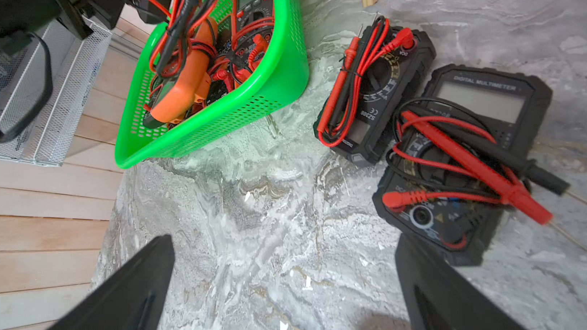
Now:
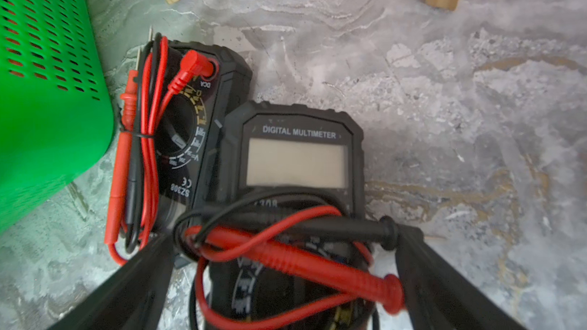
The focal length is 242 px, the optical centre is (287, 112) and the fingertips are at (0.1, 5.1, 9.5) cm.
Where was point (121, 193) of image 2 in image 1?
[333, 105]
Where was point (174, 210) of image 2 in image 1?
[360, 127]
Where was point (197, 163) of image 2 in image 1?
[385, 100]
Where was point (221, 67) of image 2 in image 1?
[419, 44]
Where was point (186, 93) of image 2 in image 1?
[386, 57]
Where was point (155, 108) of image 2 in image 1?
[369, 60]
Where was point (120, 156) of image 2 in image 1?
[337, 84]
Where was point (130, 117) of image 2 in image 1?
[348, 63]
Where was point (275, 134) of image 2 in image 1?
[463, 81]
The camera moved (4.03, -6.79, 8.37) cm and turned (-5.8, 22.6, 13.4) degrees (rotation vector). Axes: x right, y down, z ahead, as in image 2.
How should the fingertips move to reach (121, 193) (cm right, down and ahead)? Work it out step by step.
In image 1: (333, 105)
Lens distortion: small
Without the rotation = (333, 105) rotated by (5.8, -22.6, -13.4) degrees = (231, 81)
Parallax in y = 81 - 193 = -112 px
Pixels from centre = 81 - 112 = -31 px
Depth = (focal length · move down - pixels from centre · move ahead) / parallax = (242 · (-6.79) - (-31) · 8.37) / (-112) = (-1643.18 - (-259.47)) / (-112) = -1383.71 / (-112) = 12.4 cm
Right of the camera ≈ -8.5 cm
Down from the camera ≈ 3.8 cm
Offset = (right, down, depth) - fingertips = (-8.5, 3.8, 12.4) - (0.1, 5.1, 9.5) = (-8.6, -1.3, 2.9) cm
Between the fingers? no
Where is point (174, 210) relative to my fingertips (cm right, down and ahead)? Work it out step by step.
In image 1: (360, 127)
Lens distortion: small
Without the rotation = (360, 127) rotated by (5.8, -22.6, -13.4) degrees = (262, 97)
Parallax in y = 97 - 210 = -113 px
Pixels from centre = 97 - 112 = -15 px
Depth = (focal length · move down - pixels from centre · move ahead) / parallax = (242 · (-6.79) - (-15) · 8.37) / (-113) = (-1643.18 - (-125.55)) / (-113) = -1517.63 / (-113) = 13.4 cm
Right of the camera ≈ -6.2 cm
Down from the camera ≈ 5.1 cm
Offset = (right, down, depth) - fingertips = (-6.2, 5.1, 13.4) - (0.1, 5.1, 9.5) = (-6.3, 0.0, 3.9) cm
Between the fingers? no
